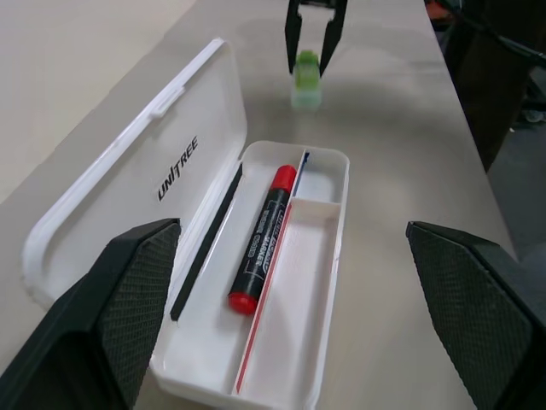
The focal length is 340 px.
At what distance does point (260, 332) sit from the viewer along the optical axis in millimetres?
178

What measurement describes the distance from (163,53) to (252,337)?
15.86 inches

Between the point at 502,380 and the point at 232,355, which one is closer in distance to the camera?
the point at 502,380

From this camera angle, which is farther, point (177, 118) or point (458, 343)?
point (177, 118)

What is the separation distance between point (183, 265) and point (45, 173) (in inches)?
7.15

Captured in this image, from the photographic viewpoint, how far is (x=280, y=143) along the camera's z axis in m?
0.298

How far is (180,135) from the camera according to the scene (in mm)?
183

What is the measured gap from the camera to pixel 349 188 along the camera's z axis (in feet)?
0.836

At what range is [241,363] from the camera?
0.159 meters

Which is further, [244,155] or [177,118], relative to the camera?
[244,155]

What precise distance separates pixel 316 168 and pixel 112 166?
172 mm

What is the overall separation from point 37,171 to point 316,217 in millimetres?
246

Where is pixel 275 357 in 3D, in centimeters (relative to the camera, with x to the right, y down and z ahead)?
(0.2, 7.7, 17.0)

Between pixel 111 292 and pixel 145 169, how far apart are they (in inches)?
4.11

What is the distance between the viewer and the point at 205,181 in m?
0.229

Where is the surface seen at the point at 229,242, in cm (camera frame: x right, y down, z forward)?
(-2.8, 2.4, 22.2)

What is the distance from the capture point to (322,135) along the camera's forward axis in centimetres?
30.3

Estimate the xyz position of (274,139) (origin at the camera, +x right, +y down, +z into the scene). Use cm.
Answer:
(0.3, -6.0, 30.2)

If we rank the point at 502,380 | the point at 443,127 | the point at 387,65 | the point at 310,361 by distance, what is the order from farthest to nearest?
the point at 387,65, the point at 443,127, the point at 310,361, the point at 502,380

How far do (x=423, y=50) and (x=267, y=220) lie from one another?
0.359 m

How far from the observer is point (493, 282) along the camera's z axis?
0.064 metres

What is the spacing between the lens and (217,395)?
152 mm

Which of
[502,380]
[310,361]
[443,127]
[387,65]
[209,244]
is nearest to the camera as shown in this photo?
[502,380]
